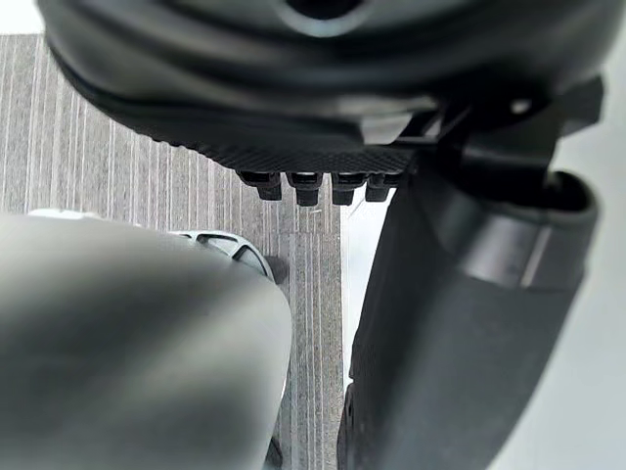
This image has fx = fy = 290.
Input: Camera-to-point at (x=477, y=321) range?
Output: 4.4 cm
Input: Measured from the camera, is the point at (x=155, y=355) farther than the point at (x=253, y=337)?
Output: No
Input: Is it the case that the point at (x=590, y=286) is closer to the camera than the point at (x=71, y=166)?
Output: Yes
Input: what depth is the point at (x=524, y=69) at
Output: 4.1 cm
Input: At what distance from the camera does the point at (x=436, y=453) appear?
Output: 5.7 cm
Input: Straight-line distance, the point at (x=253, y=337) to the point at (x=155, y=355)?
Output: 6.0 cm
